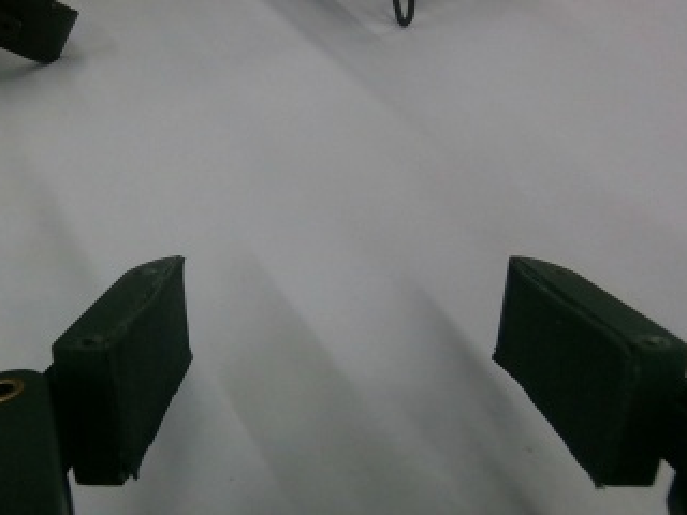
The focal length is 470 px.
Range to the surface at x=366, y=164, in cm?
That's 15.1 cm.
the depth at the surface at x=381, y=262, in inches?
It's 5.2 in away.
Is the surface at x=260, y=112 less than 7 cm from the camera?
no
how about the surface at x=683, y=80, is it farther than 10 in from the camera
no
